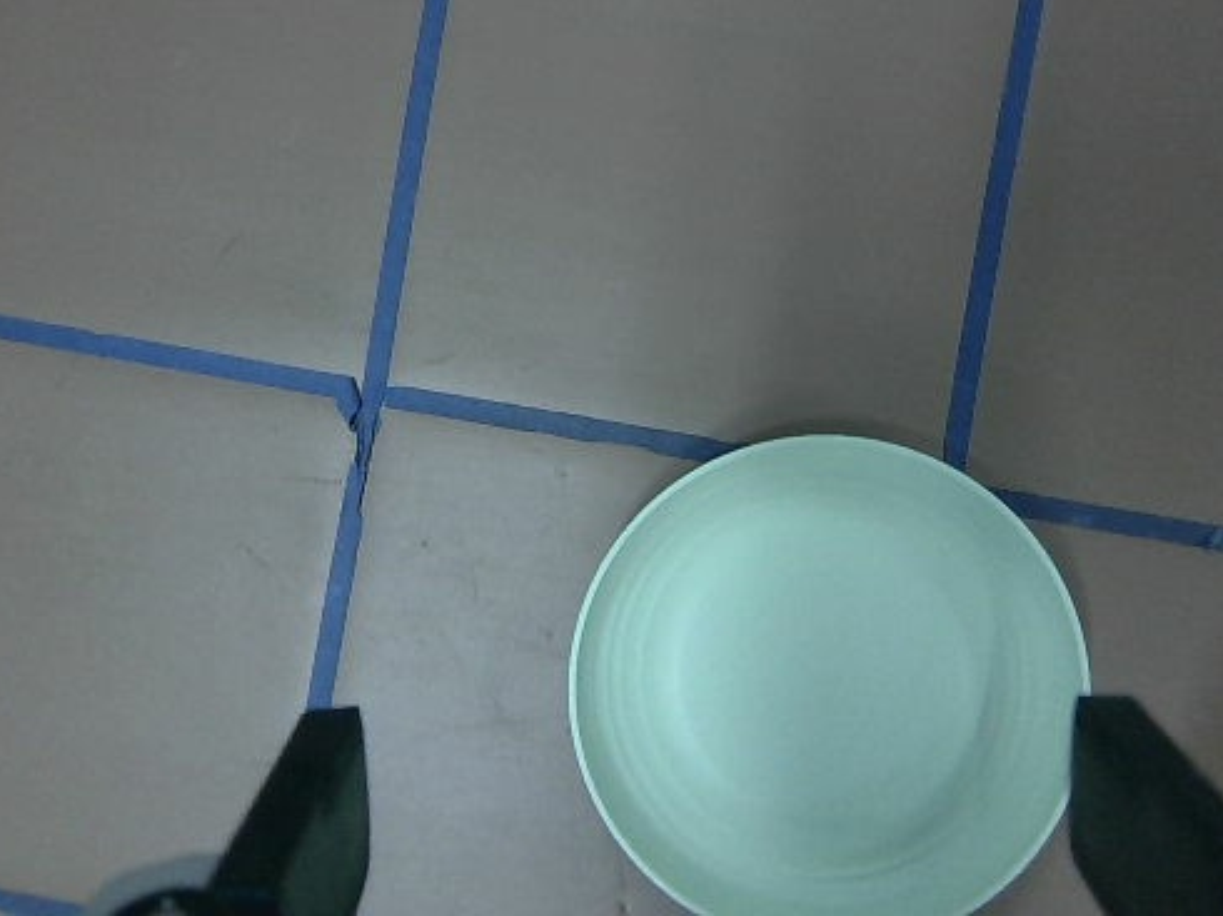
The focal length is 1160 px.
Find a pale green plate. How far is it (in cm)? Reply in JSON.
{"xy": [827, 660], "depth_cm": 46.7}
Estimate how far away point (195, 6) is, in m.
0.489
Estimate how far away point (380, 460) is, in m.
0.481
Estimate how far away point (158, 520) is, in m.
0.484
